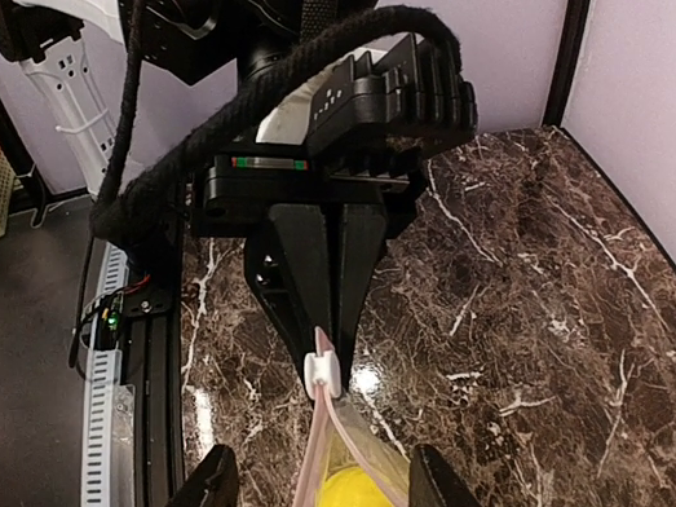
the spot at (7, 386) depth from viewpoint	18.3 in
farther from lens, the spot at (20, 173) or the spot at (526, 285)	the spot at (20, 173)
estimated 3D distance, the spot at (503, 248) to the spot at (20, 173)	31.4 in
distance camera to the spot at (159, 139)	27.5 in
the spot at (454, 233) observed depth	23.9 in
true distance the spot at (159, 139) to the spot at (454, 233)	19.9 in
